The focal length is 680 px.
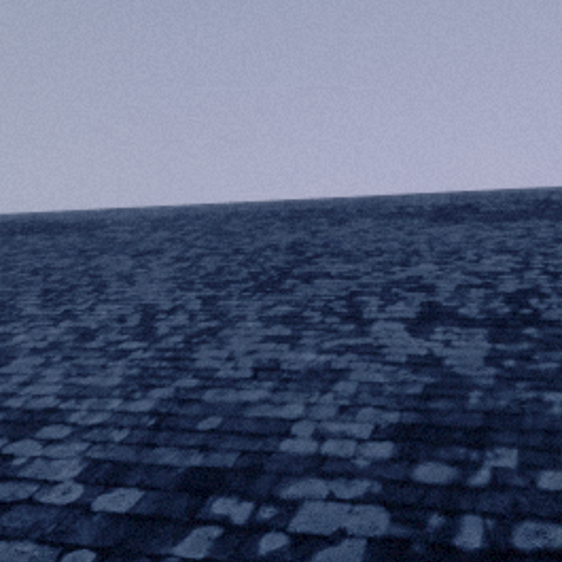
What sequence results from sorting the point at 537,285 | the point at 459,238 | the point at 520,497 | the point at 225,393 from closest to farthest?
the point at 520,497
the point at 225,393
the point at 537,285
the point at 459,238

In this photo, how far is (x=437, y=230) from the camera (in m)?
10.8

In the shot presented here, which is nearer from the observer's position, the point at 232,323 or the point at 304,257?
the point at 232,323

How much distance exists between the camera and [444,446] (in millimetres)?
5376

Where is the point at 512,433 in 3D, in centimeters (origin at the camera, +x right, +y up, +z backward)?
(185, -119, -532)

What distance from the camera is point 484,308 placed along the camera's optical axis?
7579 mm

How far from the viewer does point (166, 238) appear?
12749 mm

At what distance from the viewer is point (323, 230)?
38.7 ft

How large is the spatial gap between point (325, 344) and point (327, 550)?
291cm

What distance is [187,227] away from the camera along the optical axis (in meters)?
13.3

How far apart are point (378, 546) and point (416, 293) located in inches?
163

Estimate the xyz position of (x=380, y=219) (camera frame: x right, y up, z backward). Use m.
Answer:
(1.83, 1.10, -11.90)

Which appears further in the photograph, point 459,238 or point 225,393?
point 459,238

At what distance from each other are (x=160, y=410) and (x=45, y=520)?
141 cm

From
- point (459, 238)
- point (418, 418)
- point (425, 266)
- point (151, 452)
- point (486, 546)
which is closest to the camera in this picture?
point (486, 546)

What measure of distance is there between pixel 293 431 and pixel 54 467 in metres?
2.01

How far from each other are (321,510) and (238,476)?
84cm

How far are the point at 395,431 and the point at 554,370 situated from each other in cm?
163

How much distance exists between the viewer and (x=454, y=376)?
628 cm

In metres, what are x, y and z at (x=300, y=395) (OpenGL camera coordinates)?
(0.24, -1.03, -6.54)

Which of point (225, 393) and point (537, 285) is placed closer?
point (225, 393)

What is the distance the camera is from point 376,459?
5437mm

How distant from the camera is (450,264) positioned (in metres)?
9.15
